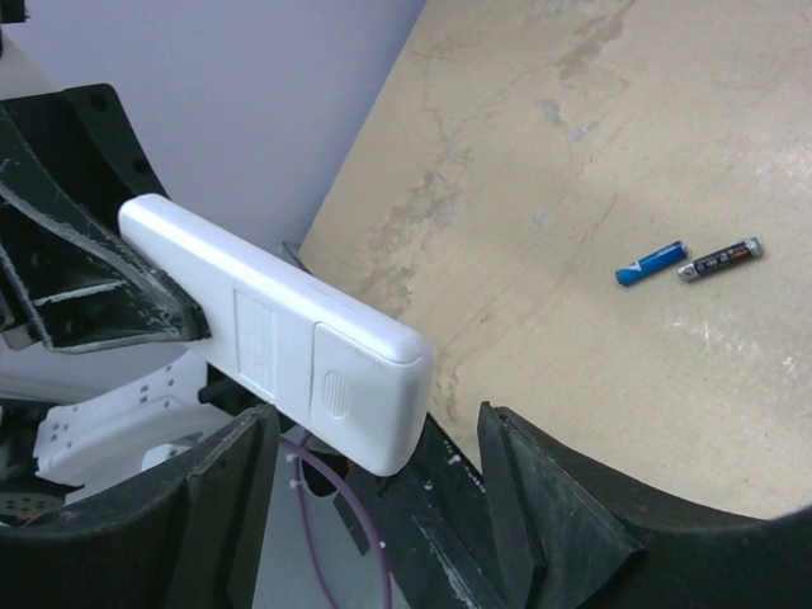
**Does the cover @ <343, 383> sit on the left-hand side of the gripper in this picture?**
Yes.

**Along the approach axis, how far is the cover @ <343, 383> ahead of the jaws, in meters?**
Roughly 0.015m.

